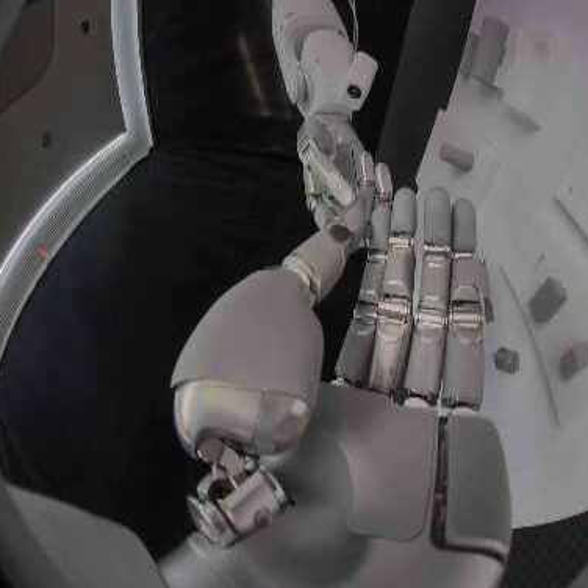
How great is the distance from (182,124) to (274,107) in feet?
2.521

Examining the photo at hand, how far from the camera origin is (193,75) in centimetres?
104.0

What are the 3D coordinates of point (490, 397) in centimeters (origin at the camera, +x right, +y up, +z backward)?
(16.2, -7.9, -12.2)

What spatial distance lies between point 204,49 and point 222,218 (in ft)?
3.011

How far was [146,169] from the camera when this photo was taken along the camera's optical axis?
128.7 centimetres

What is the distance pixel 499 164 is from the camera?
11.8 centimetres

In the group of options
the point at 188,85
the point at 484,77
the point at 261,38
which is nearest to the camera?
the point at 484,77

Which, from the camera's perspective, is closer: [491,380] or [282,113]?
[491,380]

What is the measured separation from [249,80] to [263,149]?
43.7cm

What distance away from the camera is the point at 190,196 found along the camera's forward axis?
1198 mm

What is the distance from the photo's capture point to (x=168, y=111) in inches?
48.64

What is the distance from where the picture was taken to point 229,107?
3.948 ft

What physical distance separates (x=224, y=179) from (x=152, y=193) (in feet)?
1.649

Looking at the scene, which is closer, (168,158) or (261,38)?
(261,38)

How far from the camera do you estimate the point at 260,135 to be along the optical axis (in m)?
1.345

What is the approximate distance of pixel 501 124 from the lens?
0.356ft

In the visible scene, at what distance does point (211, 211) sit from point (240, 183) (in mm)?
277

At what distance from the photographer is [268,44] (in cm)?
87.1

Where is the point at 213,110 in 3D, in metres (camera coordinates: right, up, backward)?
(-0.617, 1.022, -1.228)

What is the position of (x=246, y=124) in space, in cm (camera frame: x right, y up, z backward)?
(-37.0, 94.9, -129.0)

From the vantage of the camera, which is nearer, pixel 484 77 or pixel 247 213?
pixel 484 77

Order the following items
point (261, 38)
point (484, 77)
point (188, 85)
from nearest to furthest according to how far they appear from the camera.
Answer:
point (484, 77)
point (261, 38)
point (188, 85)

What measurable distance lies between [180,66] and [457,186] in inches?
66.82
